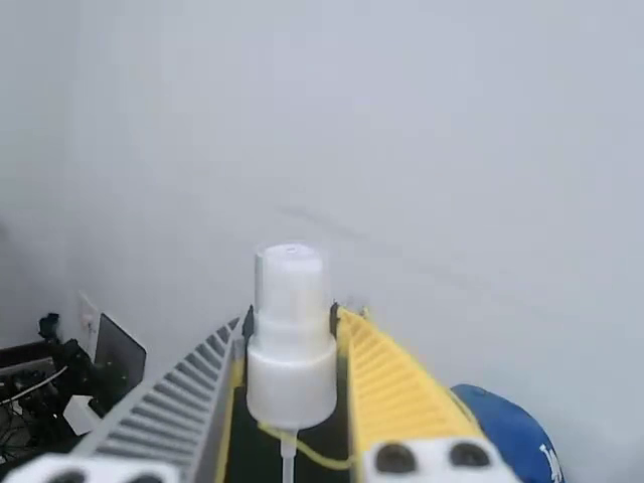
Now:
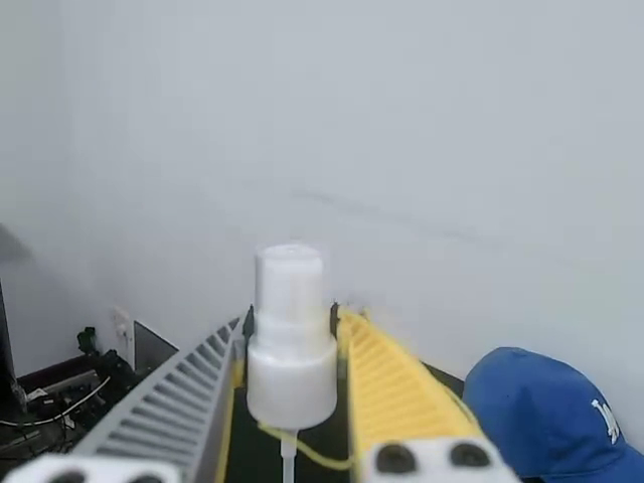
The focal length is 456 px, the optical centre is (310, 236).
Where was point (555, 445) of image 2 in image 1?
out of view
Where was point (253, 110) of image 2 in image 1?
[253, 123]
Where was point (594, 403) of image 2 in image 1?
[542, 447]
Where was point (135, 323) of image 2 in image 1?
[102, 315]
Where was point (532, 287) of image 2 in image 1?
[498, 330]
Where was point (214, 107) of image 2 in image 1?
[216, 114]
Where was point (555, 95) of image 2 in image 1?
[540, 154]
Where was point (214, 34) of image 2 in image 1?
[226, 46]
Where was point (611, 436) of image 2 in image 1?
[554, 480]
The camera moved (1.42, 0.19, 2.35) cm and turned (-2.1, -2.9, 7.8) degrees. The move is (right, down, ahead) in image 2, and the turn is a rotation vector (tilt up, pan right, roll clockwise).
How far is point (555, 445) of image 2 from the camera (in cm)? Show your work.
Same point in image 1: out of view, so can't triangulate
Estimated depth ≈ 55.3 cm
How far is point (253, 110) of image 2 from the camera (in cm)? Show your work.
Same point in image 1: (253, 123)
Lens distortion: small
Without the rotation = (253, 123) rotated by (2.1, 2.9, -7.8) degrees = (260, 113)
Shift in x = 260 - 253 = 7 px, too small to triangulate
Estimated depth ≈ 102.7 cm
